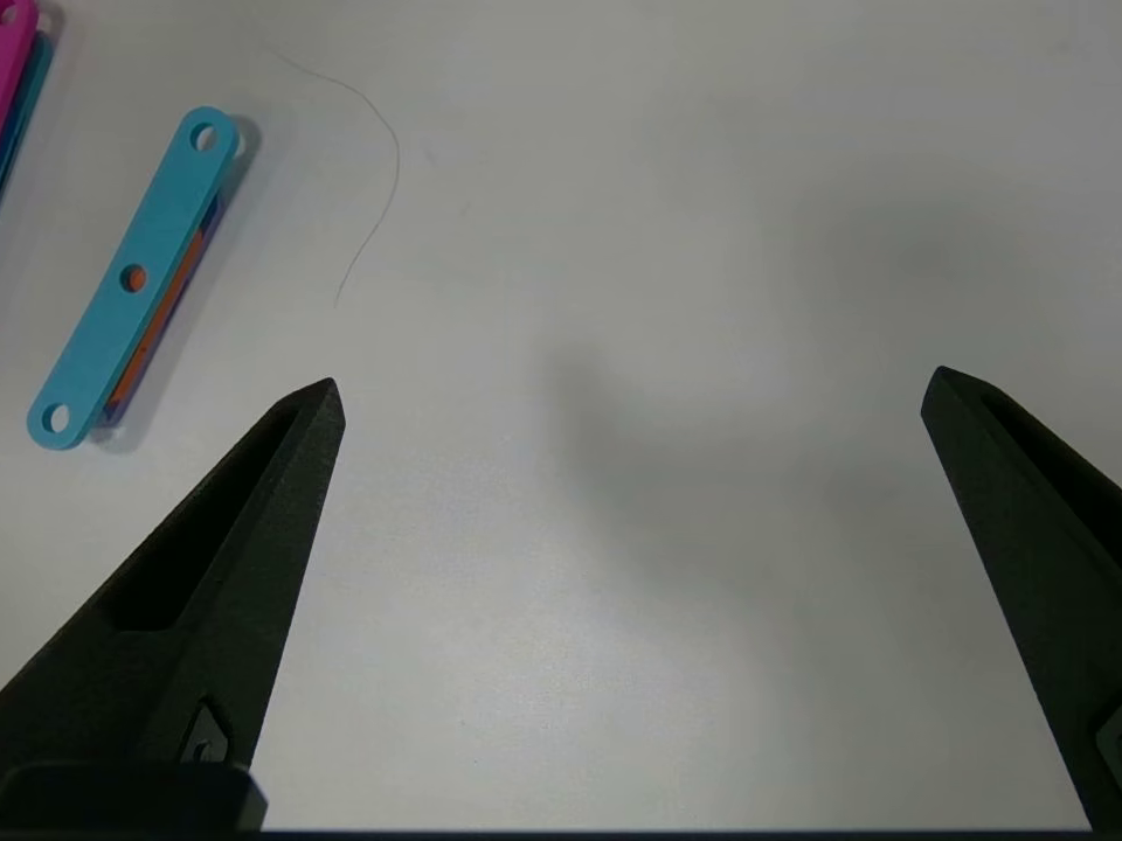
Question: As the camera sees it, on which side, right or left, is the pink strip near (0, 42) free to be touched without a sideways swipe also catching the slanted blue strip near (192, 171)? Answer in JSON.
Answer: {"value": "left"}

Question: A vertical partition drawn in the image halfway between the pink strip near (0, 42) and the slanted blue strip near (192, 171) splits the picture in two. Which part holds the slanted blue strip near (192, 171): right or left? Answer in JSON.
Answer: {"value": "right"}

